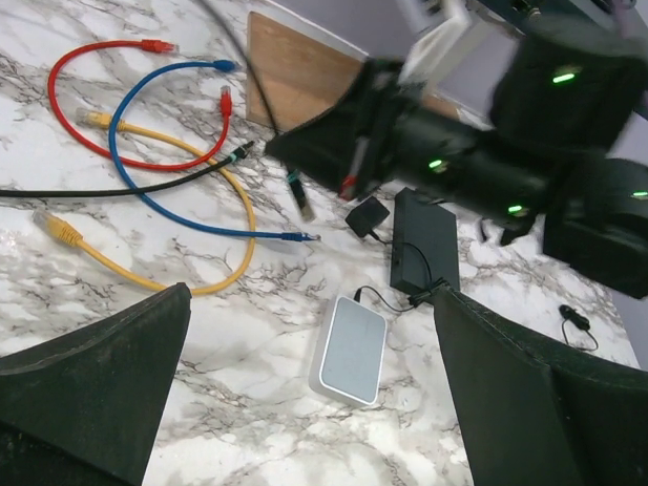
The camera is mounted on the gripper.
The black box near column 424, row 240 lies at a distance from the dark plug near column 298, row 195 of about 10.4 inches.
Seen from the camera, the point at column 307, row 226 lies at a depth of 19.7 inches.
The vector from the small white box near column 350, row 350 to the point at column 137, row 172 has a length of 11.1 inches.
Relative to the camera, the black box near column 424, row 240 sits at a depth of 22.1 inches.
